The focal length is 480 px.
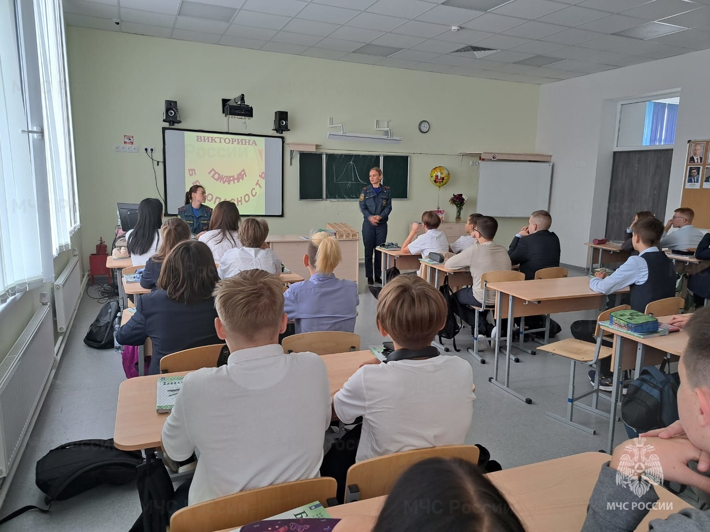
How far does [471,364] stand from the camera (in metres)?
4.28

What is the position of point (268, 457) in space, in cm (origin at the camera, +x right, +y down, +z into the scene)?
(-24, 52, 132)

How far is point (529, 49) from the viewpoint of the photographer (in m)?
7.21

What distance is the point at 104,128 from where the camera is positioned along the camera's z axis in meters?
6.83

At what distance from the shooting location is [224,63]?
7.36 meters

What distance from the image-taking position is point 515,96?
378 inches

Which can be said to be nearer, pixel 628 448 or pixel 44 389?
pixel 628 448

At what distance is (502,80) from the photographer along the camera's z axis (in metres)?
9.36

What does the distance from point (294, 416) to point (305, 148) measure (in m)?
7.05

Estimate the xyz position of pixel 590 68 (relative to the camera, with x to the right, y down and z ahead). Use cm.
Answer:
(405, -338, 827)

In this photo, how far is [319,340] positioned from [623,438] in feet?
6.59

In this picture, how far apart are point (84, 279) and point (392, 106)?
5.70 m

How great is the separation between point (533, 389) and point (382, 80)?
6.45 metres

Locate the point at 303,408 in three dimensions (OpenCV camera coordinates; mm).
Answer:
(-146, 404, 1368)

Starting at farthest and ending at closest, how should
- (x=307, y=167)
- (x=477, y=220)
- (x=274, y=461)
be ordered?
(x=307, y=167)
(x=477, y=220)
(x=274, y=461)

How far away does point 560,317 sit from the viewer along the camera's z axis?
579cm

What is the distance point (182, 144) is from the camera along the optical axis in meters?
7.26

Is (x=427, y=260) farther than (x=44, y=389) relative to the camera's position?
Yes

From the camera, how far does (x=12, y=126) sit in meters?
2.63

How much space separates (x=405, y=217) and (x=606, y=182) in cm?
370

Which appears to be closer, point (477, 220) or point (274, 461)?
point (274, 461)

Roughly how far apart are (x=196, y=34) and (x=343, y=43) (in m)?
2.08

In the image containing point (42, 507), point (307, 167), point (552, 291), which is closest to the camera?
point (42, 507)
